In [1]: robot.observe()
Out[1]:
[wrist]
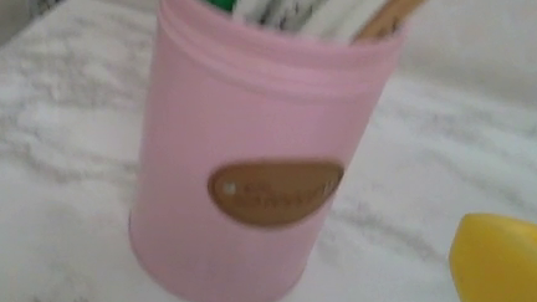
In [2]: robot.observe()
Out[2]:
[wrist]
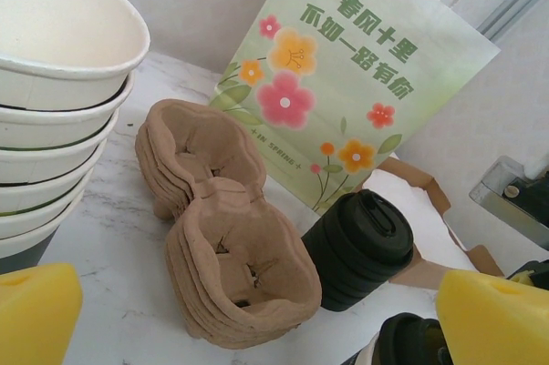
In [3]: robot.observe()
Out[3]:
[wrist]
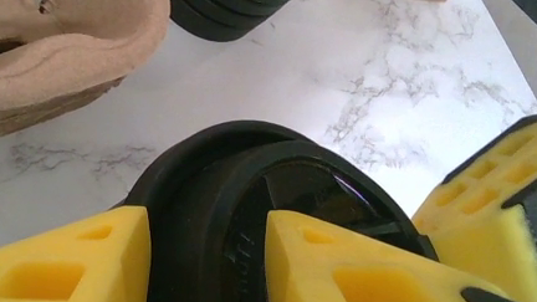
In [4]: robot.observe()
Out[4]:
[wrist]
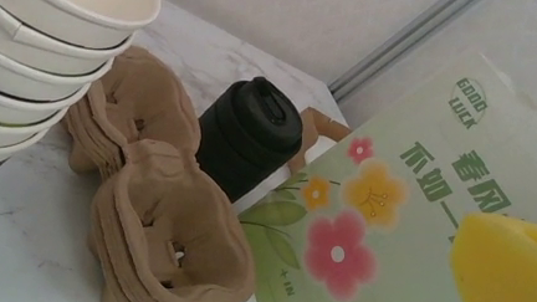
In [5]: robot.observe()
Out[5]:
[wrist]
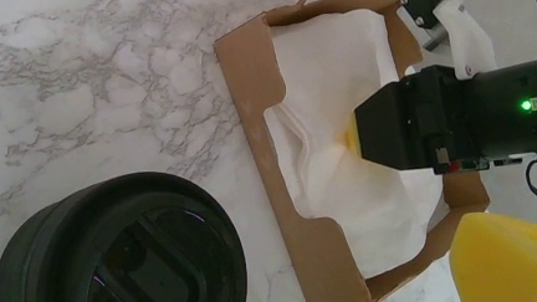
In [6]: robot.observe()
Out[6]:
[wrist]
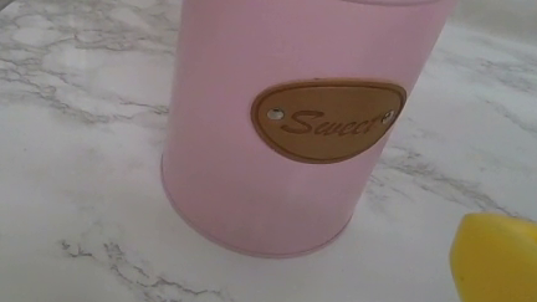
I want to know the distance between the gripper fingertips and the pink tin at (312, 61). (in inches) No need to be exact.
3 inches
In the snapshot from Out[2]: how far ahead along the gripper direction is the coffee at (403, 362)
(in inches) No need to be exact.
2 inches
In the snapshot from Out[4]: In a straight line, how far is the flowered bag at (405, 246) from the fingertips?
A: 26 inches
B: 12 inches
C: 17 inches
B
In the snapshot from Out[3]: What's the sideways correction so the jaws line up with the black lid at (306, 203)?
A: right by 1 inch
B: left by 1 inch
A
